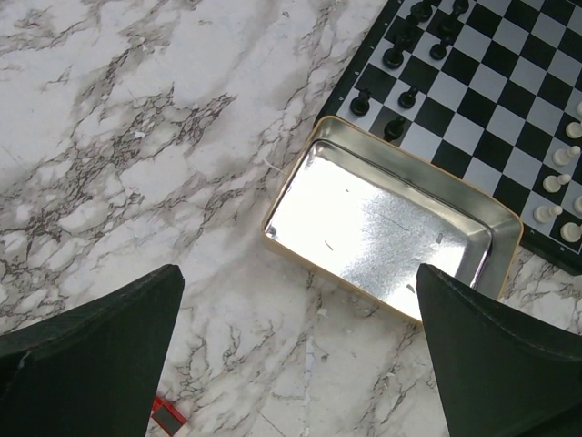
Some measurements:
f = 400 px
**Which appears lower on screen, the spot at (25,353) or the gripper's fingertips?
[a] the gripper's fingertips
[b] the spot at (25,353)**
[b] the spot at (25,353)

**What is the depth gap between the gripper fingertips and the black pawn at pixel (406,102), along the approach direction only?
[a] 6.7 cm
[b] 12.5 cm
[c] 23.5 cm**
[c] 23.5 cm

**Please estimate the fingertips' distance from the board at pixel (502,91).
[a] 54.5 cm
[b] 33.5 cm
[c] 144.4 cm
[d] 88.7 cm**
[b] 33.5 cm

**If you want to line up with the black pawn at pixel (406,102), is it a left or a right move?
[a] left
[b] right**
[b] right

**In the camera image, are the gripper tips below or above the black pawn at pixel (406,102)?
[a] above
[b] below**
[b] below

